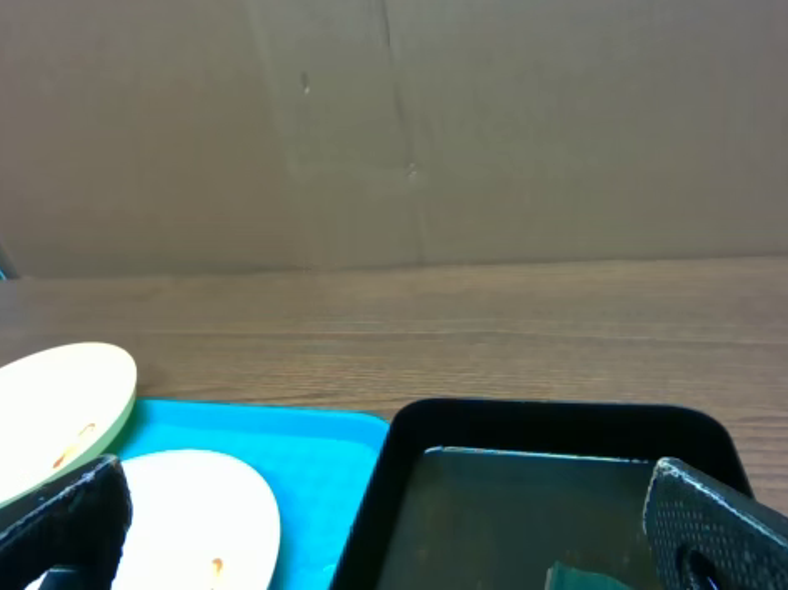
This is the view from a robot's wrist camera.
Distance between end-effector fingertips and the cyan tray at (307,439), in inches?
12.3 inches

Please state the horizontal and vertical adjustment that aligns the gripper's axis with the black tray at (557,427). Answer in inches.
4.1 inches to the right, 5.7 inches down

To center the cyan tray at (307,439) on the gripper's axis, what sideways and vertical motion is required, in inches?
2.3 inches to the left, 7.6 inches down

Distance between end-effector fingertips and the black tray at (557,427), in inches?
10.4 inches

